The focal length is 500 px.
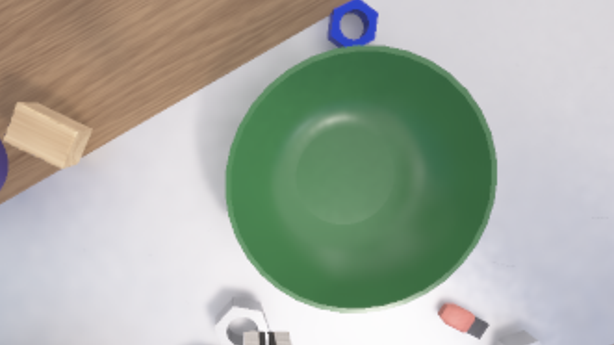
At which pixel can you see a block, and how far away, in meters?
(47, 134), 0.270 meters

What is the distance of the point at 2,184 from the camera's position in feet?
0.973

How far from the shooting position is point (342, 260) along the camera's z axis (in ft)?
1.051

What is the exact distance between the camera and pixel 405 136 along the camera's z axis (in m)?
0.323

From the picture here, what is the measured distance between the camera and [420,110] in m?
0.310

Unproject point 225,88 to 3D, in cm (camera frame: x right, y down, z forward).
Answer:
(-5.2, -5.2, 31.2)

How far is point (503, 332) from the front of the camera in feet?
1.170

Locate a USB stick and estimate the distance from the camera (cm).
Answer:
(462, 319), 34.2 cm

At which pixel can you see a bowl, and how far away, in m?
[360, 178], 0.326 m

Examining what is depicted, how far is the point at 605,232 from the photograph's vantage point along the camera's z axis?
0.356 meters

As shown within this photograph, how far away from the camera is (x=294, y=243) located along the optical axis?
0.315m

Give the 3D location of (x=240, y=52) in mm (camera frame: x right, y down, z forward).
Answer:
(-42, -72, 311)

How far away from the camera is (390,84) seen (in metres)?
0.303

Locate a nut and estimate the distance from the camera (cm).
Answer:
(232, 310), 31.2 cm
